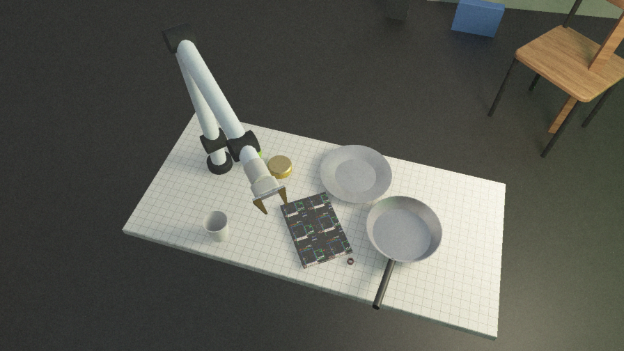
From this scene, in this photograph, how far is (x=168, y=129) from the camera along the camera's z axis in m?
2.577

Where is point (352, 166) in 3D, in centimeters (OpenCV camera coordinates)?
(14.5, -3.4, 159.4)

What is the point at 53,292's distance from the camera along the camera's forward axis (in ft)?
6.571

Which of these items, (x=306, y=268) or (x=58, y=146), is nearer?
(x=306, y=268)

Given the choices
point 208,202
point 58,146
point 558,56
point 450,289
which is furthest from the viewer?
point 58,146

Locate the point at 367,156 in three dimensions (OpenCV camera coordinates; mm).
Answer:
(200, -69, 1612)

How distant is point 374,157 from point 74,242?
1.517m

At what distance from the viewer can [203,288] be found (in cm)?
201.8

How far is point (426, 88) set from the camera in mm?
2793

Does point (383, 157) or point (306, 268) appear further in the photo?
point (383, 157)

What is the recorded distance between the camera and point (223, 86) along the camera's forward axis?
2791mm

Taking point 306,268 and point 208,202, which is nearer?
point 306,268

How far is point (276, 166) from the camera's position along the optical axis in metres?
1.551

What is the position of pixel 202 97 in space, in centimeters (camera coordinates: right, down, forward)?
(-33.1, -23.6, 134.8)

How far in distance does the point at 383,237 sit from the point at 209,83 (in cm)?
70.8

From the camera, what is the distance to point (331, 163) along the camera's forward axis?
5.221 feet

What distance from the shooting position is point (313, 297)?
6.562 feet

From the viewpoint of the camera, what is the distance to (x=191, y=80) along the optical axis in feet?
4.274

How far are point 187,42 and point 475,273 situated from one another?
3.532 ft

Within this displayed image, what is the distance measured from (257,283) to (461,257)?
98.8 centimetres

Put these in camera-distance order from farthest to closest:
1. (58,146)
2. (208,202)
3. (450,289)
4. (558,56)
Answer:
(58,146) → (558,56) → (208,202) → (450,289)

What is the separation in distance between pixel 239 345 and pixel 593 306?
1.560m

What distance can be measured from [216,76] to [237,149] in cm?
178.7
